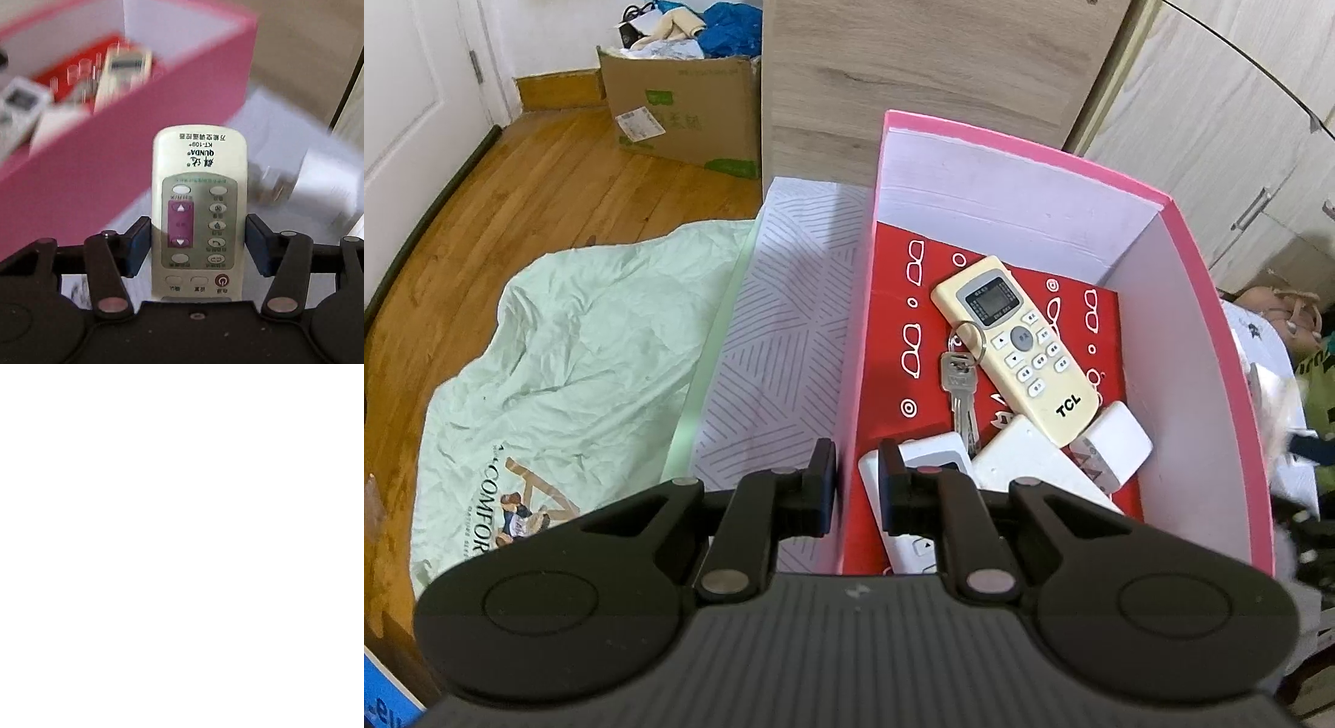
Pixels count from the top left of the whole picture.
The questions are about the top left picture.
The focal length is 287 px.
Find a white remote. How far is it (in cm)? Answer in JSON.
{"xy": [199, 206], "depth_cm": 11.9}
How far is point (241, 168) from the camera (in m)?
0.123
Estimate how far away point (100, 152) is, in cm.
16.7
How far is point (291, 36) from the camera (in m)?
0.571
